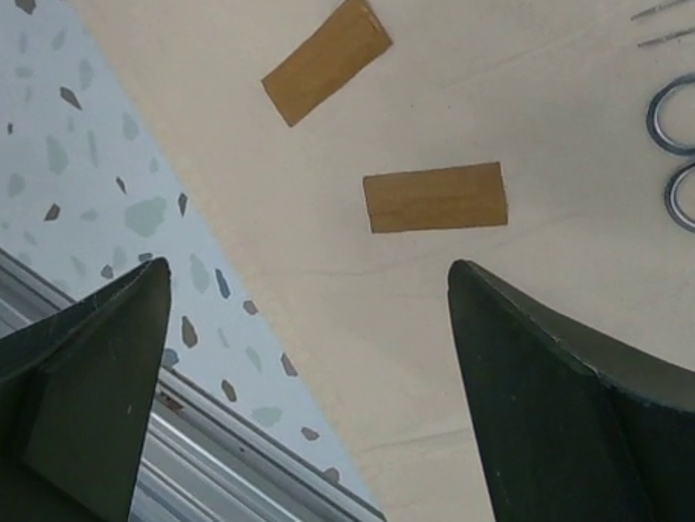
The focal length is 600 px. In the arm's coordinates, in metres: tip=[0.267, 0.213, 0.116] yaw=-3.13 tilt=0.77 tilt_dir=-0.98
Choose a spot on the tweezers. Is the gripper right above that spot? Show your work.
Tweezers: at (672, 37)
Going straight down, the gripper lands at: (435, 190)
Gap right in the picture ≈ 0.076 m
Gap up in the picture ≈ 0.058 m
Picture right, in the arm's axes = (cos(yaw), sin(yaw)) = (cos(-3.13), sin(-3.13)) = (-1.000, -0.012)
Picture up, in the arm's axes = (-sin(yaw), cos(yaw)) = (0.012, -1.000)
Move = gap right × picture right + gap up × picture up = 0.076 × (-1.000, -0.012) + 0.058 × (0.012, -1.000) = (-0.075, -0.059) m
New position = tip + move = (0.267, 0.213) + (-0.075, -0.059) = (0.192, 0.154) m
Length of the move = √((-0.075)² + (-0.059)²) = 0.095 m
Lined up (within 0.02 m)? 0.095 ≥ 0.02, so no
